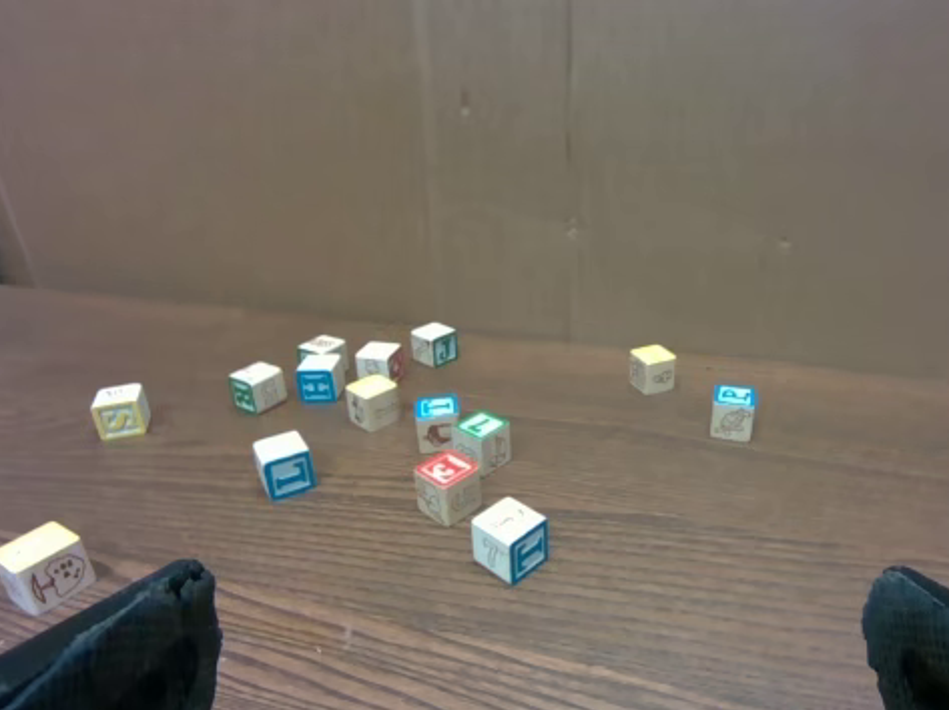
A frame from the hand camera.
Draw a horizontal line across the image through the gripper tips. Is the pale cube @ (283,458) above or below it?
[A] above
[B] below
[A] above
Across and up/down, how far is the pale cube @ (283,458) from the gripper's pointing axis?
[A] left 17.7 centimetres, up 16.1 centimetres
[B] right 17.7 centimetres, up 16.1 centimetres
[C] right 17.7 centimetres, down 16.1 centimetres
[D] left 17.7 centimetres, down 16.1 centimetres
[D] left 17.7 centimetres, down 16.1 centimetres
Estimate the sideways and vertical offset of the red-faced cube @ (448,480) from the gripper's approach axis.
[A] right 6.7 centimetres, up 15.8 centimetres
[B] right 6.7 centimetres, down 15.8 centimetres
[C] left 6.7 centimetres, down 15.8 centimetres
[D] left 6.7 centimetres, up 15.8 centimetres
[C] left 6.7 centimetres, down 15.8 centimetres
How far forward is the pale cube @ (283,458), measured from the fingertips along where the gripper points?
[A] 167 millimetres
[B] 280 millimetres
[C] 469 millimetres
[B] 280 millimetres
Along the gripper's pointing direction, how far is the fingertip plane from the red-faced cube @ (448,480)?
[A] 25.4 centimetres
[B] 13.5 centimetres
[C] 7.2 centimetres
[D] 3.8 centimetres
[A] 25.4 centimetres
